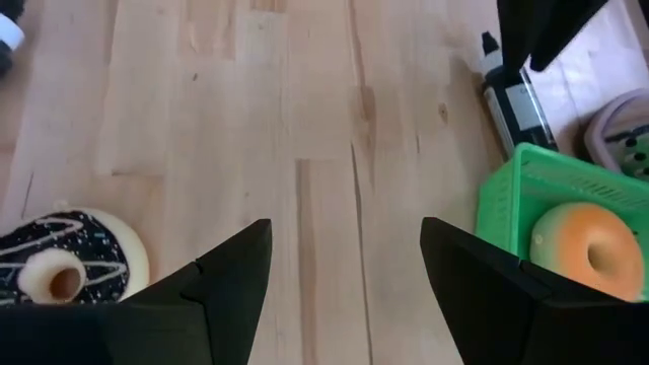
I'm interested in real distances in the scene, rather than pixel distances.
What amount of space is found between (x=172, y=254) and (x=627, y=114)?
14.77 inches

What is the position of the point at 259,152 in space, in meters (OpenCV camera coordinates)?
(-0.047, -0.020, 0.238)

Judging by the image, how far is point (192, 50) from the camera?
0.818 feet

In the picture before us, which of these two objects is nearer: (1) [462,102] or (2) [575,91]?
(1) [462,102]

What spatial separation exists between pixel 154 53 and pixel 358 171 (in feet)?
0.576

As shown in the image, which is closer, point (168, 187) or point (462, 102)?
point (168, 187)

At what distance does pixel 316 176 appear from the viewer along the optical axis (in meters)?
0.241

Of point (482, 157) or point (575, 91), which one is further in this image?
point (575, 91)

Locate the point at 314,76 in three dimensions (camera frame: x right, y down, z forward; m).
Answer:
(-0.007, -0.083, 0.265)

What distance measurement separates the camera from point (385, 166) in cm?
25.5

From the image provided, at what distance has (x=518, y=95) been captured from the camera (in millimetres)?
260

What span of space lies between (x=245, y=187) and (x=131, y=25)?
152 millimetres

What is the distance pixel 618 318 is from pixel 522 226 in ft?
0.807

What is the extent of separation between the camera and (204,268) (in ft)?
0.233

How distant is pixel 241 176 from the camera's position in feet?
0.756

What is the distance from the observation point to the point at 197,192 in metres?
0.221

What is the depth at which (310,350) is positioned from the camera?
208 mm
